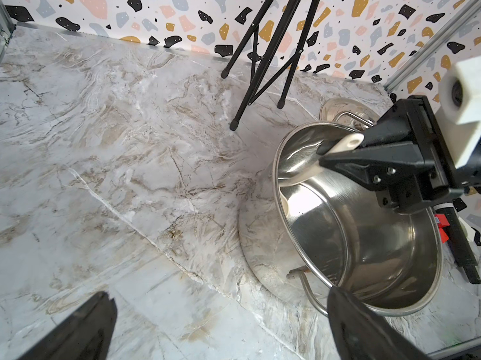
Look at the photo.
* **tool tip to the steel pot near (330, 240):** 431 mm
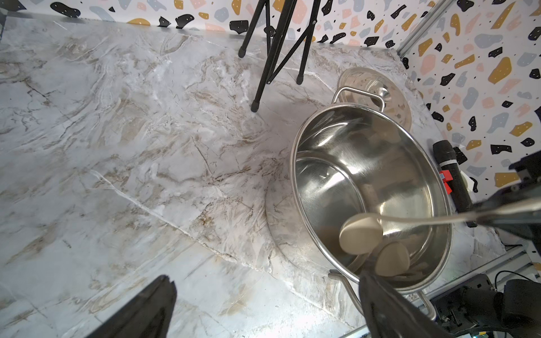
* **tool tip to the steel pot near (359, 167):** 397 mm
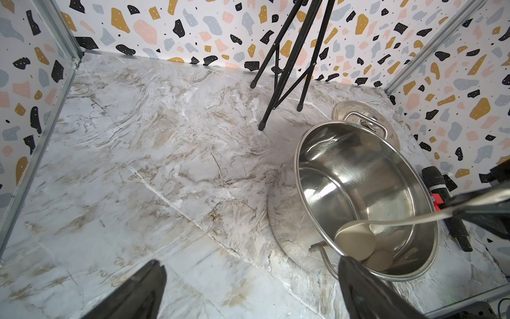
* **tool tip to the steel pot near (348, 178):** 440 mm
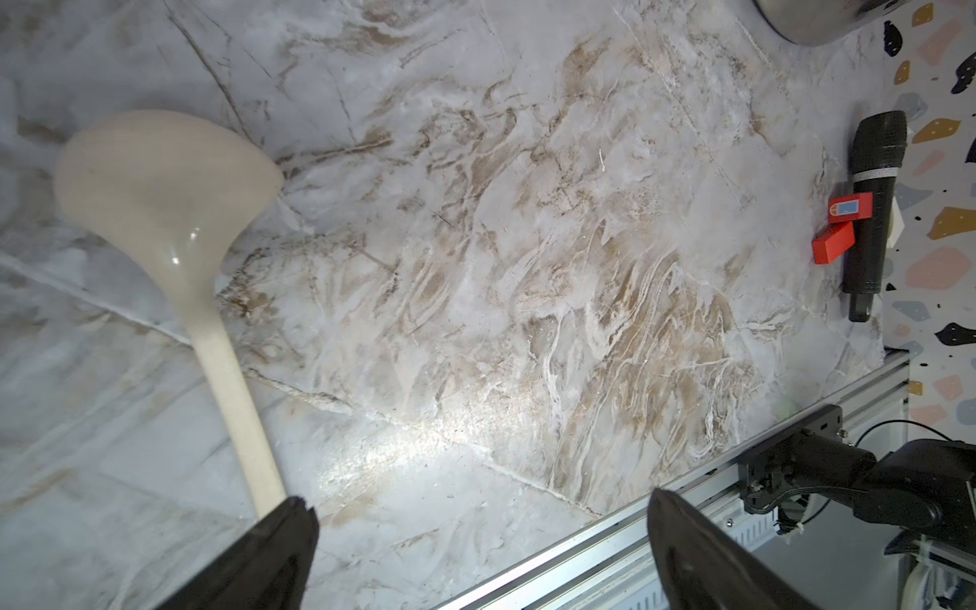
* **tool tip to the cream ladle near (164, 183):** 184 mm
